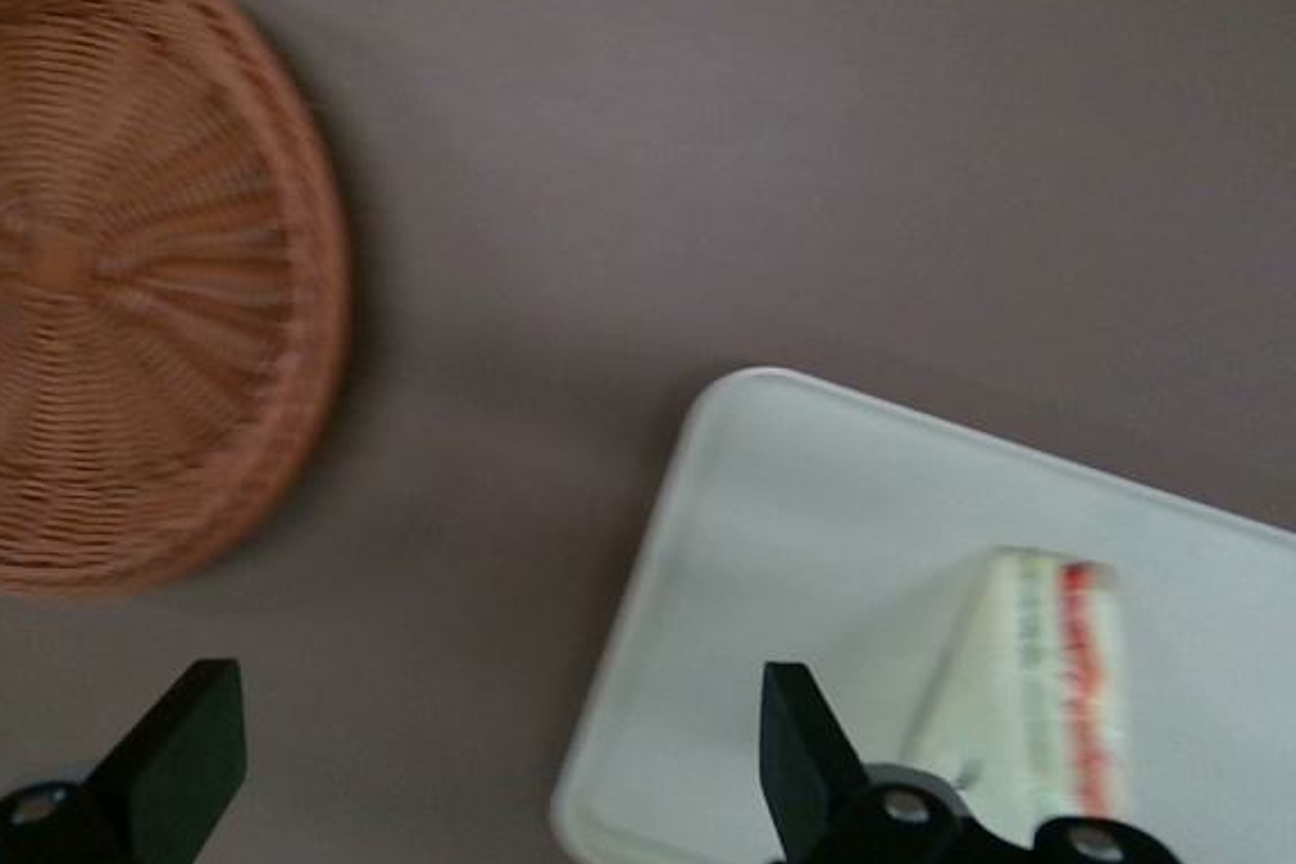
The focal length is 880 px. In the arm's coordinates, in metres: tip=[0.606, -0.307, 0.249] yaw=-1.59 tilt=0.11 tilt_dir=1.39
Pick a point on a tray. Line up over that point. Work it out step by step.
Tray: pixel (794, 585)
Spot straight below the gripper: (604, 425)
Error right in the picture ≈ 0.086 m
Error up in the picture ≈ -0.074 m
Picture right, in the arm's axes = (cos(yaw), sin(yaw)) = (cos(-1.59), sin(-1.59)) = (-0.019, -1.000)
Picture up, in the arm's axes = (-sin(yaw), cos(yaw)) = (1.000, -0.019)
Move = error right · picture right + error up · picture up = 0.086 · (-0.019, -1.000) + (-0.074) · (1.000, -0.019) = (-0.076, -0.085) m
Goal = tip + move = (0.606, -0.307) + (-0.076, -0.085) = (0.530, -0.392) m
Distance to move = √((-0.076)² + (-0.085)²) = 0.114 m
Lined up already (within 0.02 m)? 0.114 ≥ 0.02, so no
